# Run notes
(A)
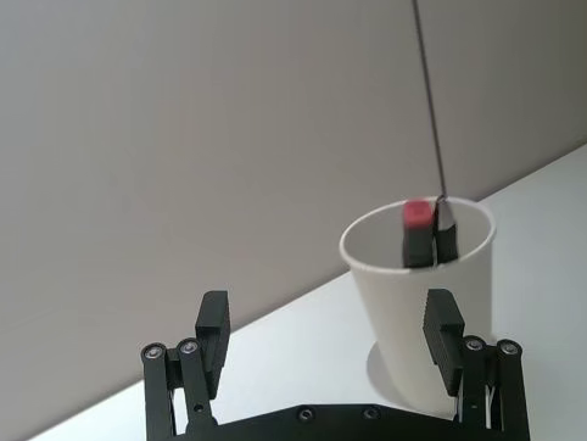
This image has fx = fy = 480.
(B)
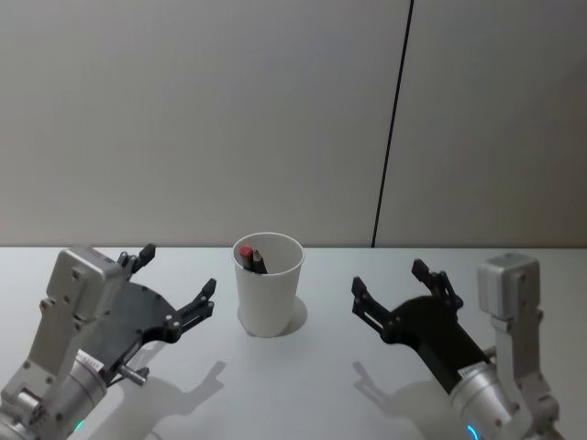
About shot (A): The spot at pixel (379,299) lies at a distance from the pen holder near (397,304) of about 0.4 inches.
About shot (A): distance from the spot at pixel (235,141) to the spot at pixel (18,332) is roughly 8.5 inches
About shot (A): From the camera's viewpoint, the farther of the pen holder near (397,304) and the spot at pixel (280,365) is the spot at pixel (280,365).
